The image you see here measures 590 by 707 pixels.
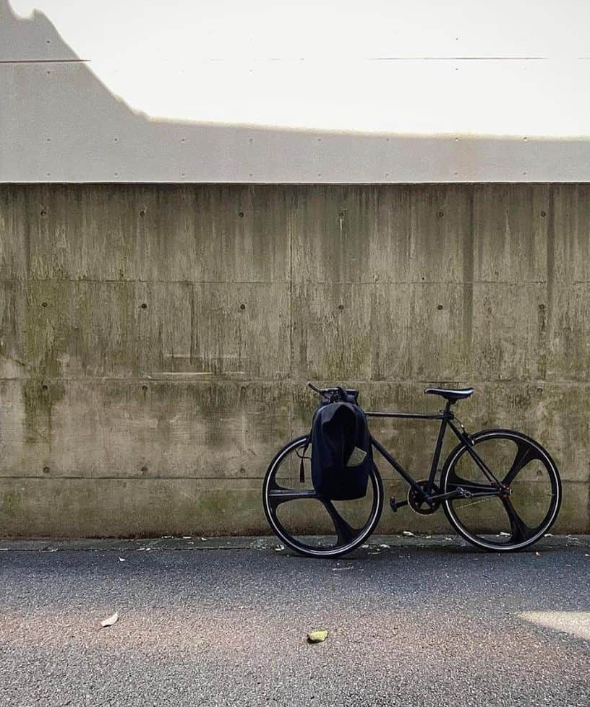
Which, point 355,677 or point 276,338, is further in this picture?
point 276,338

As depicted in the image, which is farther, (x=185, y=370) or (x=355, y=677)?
(x=185, y=370)

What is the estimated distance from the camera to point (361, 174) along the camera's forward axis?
209 inches

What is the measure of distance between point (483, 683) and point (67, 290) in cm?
397

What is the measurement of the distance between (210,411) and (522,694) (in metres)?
3.09

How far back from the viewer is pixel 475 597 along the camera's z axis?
3925 millimetres

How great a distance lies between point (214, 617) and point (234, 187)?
3102 millimetres

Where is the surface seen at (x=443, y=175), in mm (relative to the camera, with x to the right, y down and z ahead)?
(1094, -1309, 5275)

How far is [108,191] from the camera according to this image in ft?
17.7

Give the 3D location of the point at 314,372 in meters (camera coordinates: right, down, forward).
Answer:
(0.14, 0.15, 5.31)

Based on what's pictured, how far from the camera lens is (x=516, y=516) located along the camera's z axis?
4.93 meters

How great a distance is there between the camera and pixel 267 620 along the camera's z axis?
362 centimetres

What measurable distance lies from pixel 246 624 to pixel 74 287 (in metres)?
2.97

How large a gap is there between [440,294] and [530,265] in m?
0.69

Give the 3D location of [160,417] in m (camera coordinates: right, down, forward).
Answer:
(-1.00, 0.48, 5.34)

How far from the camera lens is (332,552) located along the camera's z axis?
475 cm

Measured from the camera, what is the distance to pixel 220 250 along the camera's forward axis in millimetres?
5363

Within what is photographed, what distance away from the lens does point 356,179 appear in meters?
5.30

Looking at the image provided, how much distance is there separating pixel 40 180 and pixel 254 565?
323 cm

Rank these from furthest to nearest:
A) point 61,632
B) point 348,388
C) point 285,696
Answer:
point 348,388, point 61,632, point 285,696

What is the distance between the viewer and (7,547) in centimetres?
515

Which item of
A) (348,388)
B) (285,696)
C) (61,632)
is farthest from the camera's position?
(348,388)

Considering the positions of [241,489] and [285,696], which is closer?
[285,696]
